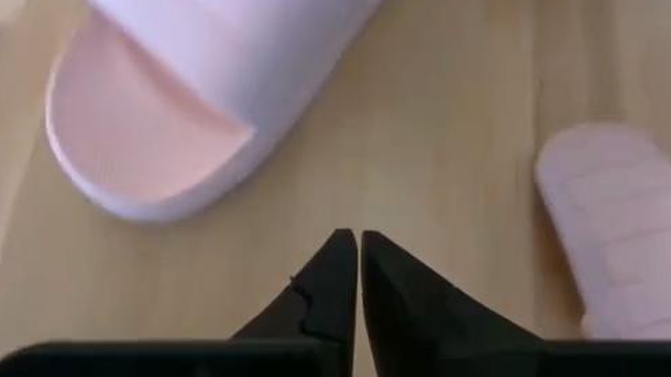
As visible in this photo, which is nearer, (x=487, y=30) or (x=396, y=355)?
(x=396, y=355)

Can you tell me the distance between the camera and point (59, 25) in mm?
368

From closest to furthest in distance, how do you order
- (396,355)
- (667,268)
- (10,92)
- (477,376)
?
(477,376), (396,355), (667,268), (10,92)

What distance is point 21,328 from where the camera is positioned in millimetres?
306

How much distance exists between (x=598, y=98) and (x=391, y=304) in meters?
0.37

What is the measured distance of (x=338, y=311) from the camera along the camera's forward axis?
0.07 meters

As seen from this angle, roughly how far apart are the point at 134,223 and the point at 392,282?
29.8 cm

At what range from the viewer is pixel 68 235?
0.32m

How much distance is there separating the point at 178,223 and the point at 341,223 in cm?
12.2

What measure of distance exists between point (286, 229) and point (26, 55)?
269 millimetres

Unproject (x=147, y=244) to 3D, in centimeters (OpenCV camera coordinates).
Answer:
(-13.9, 4.1, 32.4)

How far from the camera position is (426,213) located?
0.34 m

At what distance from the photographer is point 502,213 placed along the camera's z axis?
341mm

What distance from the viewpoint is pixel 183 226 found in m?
0.33

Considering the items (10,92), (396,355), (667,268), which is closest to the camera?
(396,355)

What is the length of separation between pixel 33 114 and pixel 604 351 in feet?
1.36

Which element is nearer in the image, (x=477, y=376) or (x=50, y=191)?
(x=477, y=376)

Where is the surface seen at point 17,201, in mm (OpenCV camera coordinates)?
(-244, 10, 329)

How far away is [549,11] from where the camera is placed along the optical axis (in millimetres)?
389

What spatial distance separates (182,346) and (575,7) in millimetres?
453

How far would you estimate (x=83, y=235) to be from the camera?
1.063 feet

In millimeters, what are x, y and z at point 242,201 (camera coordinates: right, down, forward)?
(-71, 10, 336)

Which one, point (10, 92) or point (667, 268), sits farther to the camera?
point (10, 92)
